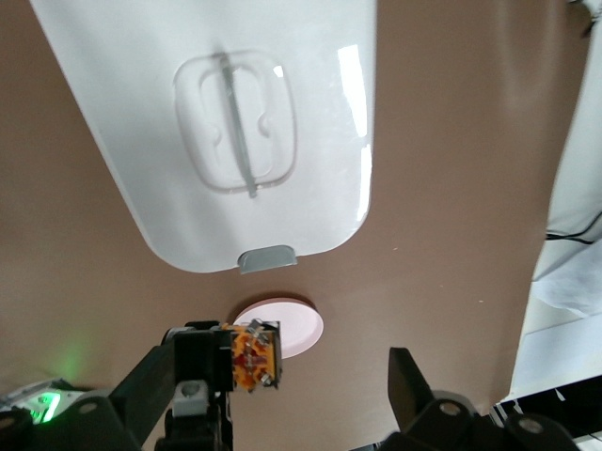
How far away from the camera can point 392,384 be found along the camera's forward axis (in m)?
0.144

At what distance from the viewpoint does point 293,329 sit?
0.721 m

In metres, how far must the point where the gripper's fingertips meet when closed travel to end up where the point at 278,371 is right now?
0.051

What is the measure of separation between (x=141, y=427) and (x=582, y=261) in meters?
0.899

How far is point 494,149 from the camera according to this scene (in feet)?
1.828

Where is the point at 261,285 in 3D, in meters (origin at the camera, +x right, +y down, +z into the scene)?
(-0.076, 0.099, 0.648)

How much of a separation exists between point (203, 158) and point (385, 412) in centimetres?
100.5

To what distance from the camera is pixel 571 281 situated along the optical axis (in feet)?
2.575

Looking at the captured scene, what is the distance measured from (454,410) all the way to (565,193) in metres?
0.692

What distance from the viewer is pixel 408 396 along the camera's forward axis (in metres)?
0.121

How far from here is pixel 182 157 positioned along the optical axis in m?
0.319

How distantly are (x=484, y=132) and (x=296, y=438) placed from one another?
3.189ft

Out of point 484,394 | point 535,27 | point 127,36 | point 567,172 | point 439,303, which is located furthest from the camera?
point 484,394

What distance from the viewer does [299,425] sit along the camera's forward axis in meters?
1.018

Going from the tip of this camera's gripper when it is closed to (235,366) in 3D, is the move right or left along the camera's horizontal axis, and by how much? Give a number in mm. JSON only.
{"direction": "left", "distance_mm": 27}

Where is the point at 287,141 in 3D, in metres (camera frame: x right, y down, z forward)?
(-0.015, -0.079, 0.327)

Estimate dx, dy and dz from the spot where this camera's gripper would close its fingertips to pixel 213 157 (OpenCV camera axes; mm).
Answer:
(-70, -127, 161)

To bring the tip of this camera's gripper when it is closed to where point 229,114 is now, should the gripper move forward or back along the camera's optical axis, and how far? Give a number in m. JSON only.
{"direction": "forward", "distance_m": 0.139}

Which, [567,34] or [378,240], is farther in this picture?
[378,240]

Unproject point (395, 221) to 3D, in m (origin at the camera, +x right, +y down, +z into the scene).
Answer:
(0.154, -0.014, 0.612)

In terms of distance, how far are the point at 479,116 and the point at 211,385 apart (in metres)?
0.508

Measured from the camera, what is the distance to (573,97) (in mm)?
523

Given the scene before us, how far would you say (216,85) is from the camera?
0.287 meters

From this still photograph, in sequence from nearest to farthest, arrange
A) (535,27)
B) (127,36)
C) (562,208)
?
(127,36) < (535,27) < (562,208)

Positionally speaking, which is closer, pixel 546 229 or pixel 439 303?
pixel 546 229

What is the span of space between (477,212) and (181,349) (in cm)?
58.5
